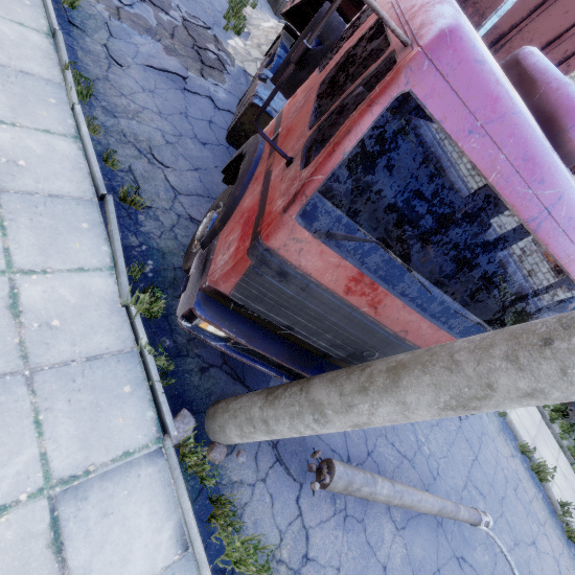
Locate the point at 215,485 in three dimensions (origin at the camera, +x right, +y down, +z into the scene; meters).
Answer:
(-0.77, 2.10, 3.53)

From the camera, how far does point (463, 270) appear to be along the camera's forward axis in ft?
11.4

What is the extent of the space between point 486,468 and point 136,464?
7.47 m

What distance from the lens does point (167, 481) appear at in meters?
3.25

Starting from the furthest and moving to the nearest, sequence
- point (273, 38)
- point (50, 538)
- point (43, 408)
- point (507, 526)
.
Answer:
point (273, 38) → point (507, 526) → point (43, 408) → point (50, 538)

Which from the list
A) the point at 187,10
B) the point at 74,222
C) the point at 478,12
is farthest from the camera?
the point at 187,10

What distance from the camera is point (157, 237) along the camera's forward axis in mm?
4494

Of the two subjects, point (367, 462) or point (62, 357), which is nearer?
point (62, 357)

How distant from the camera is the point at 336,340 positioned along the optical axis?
285cm

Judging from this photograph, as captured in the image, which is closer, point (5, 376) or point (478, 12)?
point (5, 376)

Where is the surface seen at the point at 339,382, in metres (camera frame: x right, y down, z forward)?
(0.39, 0.72, 2.58)

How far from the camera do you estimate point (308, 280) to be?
2376mm

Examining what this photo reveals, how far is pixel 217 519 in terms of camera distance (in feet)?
10.5

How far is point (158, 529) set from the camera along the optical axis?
301 cm

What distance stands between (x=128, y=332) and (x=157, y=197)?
2.17m

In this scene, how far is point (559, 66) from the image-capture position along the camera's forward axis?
179 inches

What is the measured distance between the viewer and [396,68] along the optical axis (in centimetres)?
180

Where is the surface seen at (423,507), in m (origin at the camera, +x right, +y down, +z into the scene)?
(2.03, 3.29, 5.08)

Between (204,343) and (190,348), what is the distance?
0.69 ft

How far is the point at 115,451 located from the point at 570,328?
3.55m

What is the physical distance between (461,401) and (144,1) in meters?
9.48

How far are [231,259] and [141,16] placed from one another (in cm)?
734

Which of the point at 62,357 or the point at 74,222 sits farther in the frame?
the point at 74,222
